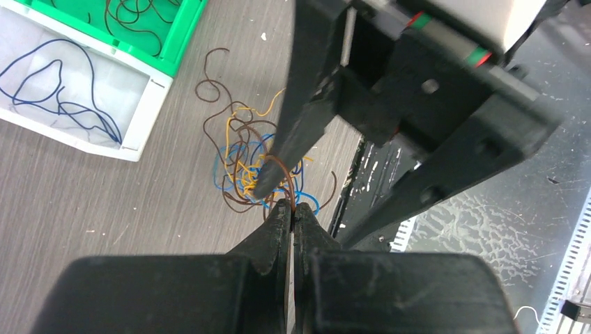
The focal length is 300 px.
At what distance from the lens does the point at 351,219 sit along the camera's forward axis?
49.3cm

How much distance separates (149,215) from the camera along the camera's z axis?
1.424 feet

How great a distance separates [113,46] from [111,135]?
0.127 meters

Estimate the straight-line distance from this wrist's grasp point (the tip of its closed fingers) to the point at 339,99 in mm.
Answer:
69

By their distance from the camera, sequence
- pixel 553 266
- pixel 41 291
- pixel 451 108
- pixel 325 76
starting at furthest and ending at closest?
pixel 553 266 → pixel 41 291 → pixel 325 76 → pixel 451 108

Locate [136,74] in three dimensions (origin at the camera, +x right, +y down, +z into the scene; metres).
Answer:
(-0.215, -0.129, 0.406)

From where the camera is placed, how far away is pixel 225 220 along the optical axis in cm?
45.5

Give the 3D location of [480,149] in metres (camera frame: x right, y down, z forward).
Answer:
(0.063, -0.007, 0.102)

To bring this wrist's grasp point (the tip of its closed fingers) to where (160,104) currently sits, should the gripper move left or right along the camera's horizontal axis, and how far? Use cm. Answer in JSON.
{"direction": "left", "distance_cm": 17.4}

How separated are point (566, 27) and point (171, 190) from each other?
72.0 cm

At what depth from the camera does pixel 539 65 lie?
0.523 m

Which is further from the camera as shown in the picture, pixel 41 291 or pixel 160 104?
pixel 41 291

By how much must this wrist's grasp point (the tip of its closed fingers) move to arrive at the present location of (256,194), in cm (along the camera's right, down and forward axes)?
(-2.1, -0.2, 3.3)

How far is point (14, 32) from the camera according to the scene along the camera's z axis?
36.2cm

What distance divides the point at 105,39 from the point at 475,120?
0.376 metres

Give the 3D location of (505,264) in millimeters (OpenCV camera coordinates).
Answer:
(393, 179, 556)

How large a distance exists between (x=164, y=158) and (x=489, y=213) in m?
0.555

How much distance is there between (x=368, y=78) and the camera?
0.493ft

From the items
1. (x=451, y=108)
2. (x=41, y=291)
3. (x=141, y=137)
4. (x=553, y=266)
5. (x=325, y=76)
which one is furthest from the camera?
(x=553, y=266)

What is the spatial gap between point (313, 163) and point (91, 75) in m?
0.329

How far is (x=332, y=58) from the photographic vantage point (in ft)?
0.427

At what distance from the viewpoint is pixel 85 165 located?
1.347 ft

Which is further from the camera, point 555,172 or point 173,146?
point 555,172

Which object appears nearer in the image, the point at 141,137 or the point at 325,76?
the point at 325,76

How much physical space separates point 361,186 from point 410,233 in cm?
12.4

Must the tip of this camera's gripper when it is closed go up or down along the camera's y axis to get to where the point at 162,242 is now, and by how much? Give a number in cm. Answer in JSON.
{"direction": "down", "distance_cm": 9.1}

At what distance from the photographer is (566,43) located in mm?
529
